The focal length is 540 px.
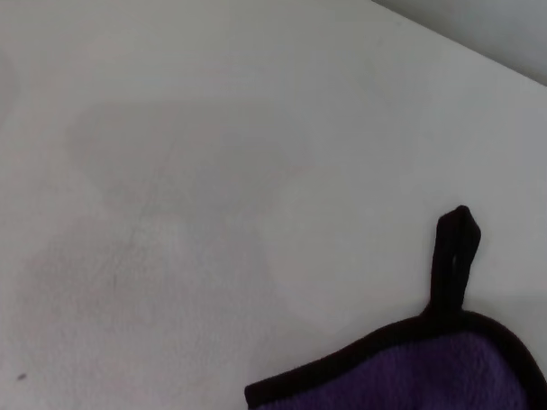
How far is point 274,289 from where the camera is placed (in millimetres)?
242

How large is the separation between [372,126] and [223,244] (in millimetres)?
101

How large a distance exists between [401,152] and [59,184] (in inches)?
6.62

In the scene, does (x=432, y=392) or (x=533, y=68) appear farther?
(x=533, y=68)

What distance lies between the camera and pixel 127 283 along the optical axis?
241 millimetres

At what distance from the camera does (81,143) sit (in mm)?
274

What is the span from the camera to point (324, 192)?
0.872 feet

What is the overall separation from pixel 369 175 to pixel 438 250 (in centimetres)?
5.0

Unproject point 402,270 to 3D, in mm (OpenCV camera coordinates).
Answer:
(59, 30, 248)

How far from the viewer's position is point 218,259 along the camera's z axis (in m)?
0.248

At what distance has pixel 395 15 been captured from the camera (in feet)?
1.061

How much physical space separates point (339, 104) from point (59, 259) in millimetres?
158

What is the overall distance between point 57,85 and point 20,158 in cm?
4.6

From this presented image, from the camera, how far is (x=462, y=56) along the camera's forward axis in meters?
0.311

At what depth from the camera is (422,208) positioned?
26.3cm

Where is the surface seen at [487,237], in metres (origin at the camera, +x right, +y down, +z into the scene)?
(0.101, 0.015, 0.257)

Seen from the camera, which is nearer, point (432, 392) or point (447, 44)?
point (432, 392)

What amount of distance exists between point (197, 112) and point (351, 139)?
8.1 cm

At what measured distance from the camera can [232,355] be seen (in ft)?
0.748

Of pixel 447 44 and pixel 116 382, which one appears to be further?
pixel 447 44

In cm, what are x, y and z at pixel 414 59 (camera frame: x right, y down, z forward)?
(7.9, -8.2, 30.8)
